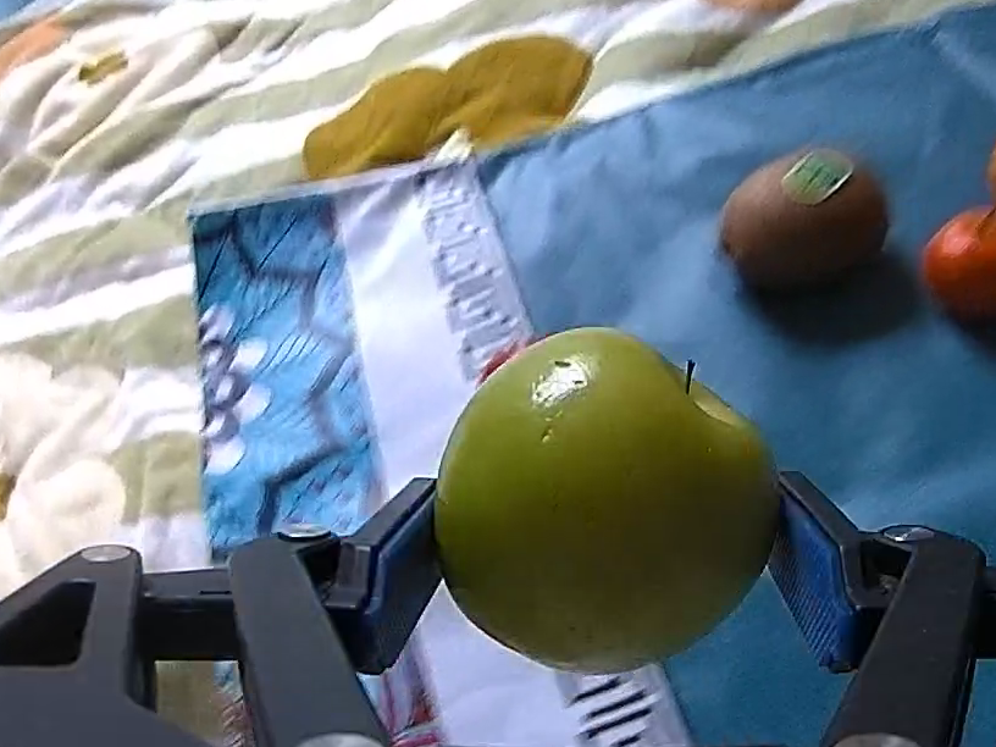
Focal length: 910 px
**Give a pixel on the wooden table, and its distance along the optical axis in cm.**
I can't answer that: there isn't a wooden table in the photo.

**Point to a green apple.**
[607, 499]

